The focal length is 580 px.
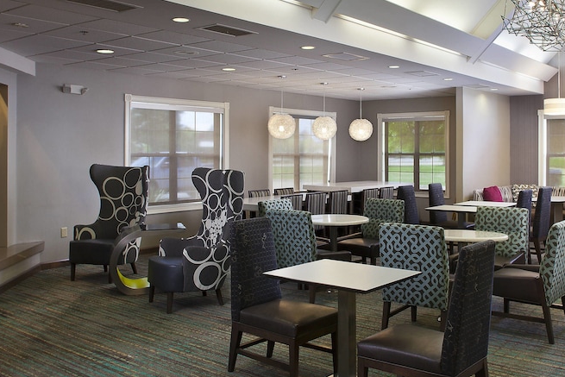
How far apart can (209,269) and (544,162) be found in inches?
313

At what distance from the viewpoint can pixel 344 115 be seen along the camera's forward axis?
39.7 feet

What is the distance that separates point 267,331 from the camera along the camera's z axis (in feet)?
12.2

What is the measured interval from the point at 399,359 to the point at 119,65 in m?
5.74

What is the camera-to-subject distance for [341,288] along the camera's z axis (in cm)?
310

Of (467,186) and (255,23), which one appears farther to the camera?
(467,186)

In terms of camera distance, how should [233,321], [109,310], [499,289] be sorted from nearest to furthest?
[233,321]
[499,289]
[109,310]

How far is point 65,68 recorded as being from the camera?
7.77 meters

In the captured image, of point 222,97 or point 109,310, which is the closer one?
point 109,310

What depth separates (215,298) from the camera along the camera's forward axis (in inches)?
239

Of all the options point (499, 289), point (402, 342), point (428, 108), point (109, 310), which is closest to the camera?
point (402, 342)

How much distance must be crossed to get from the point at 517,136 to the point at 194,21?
8.29 meters

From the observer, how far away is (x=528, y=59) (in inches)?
375

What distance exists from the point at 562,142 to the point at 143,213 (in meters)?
7.96

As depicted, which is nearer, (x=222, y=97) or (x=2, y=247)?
(x=2, y=247)

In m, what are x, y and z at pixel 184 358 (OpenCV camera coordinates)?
(-0.69, 1.20, 4.32)

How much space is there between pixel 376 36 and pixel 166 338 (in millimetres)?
3965

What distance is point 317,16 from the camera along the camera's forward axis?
5689mm

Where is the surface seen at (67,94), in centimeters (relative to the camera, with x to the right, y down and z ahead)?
(-278, -123, 782)

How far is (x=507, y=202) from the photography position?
390 inches

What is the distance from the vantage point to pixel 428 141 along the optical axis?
1157cm

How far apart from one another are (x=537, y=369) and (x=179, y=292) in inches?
127

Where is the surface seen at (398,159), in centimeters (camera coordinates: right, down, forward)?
(243, -61, 1207)
